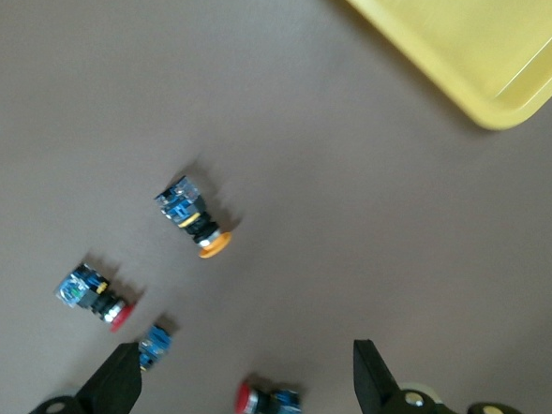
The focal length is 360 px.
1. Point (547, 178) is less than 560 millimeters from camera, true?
Yes
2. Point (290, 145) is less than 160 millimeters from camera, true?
No
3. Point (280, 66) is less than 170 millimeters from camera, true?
No
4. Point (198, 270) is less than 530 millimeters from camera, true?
Yes
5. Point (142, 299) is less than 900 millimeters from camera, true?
Yes
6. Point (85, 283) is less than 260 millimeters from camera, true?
No
